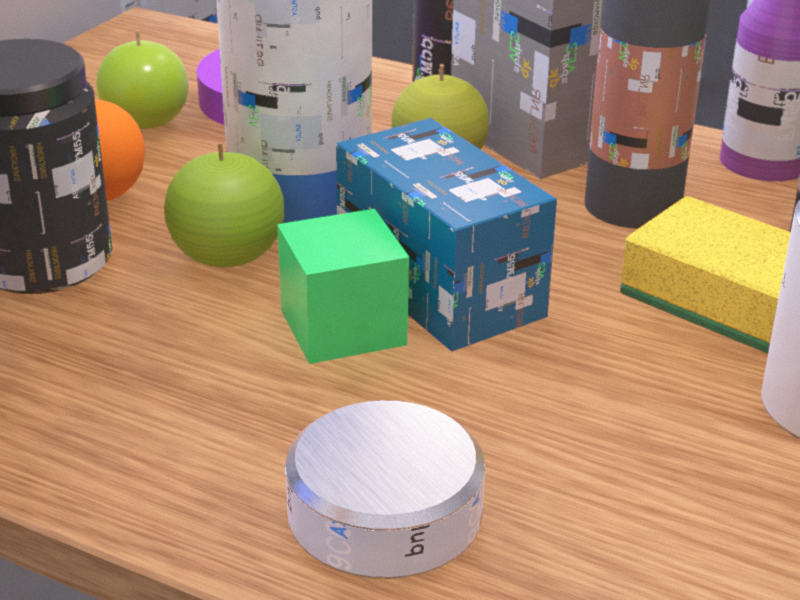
Tell me if the block at <343, 285> is beyond 1 m from the camera. Answer yes or no.
Answer: No.
Looking at this photo, what's the depth of the point at <488, 367>, in m? Tell me briefly.
Answer: From where the picture was taken, the point at <488, 367> is about 0.700 m away.
What distance is the can at <385, 489> from the camera at, in m? Tell me briefly.
Answer: The can at <385, 489> sits 0.564 m from the camera.
